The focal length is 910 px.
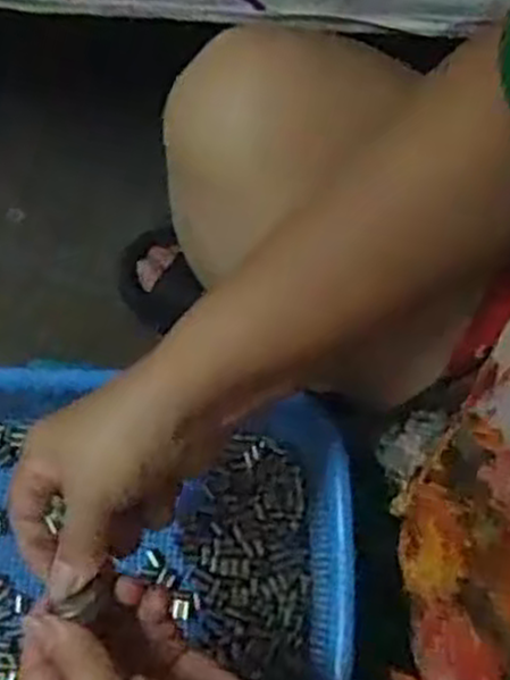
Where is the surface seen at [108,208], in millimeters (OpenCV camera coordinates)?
(-144, -129, 878)

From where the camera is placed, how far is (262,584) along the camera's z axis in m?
0.553

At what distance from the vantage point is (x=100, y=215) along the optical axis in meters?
0.883

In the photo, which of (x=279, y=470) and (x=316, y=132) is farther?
(x=279, y=470)

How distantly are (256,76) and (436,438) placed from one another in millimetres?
214

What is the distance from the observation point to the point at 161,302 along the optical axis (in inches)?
34.27

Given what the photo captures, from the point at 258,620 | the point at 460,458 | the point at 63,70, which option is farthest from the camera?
the point at 63,70

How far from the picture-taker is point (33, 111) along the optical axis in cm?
81.2

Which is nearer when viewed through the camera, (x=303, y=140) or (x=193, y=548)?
(x=303, y=140)

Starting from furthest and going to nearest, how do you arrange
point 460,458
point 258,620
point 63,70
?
1. point 63,70
2. point 258,620
3. point 460,458

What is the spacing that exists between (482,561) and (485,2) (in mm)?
332

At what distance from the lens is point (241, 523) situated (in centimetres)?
56.0

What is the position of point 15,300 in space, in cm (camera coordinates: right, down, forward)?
(-24.9, -4.1, 92.3)

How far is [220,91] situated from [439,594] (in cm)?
26.1

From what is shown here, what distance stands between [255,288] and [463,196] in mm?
101

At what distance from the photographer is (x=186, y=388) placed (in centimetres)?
39.7

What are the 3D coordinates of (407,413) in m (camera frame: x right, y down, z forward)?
(0.083, 0.041, 0.514)

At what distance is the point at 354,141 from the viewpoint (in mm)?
418

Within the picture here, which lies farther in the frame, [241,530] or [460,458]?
[241,530]

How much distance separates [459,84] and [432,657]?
27.0 centimetres

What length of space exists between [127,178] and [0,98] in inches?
5.44

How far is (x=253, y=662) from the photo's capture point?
541 millimetres

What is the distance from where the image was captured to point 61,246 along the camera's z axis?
0.901m
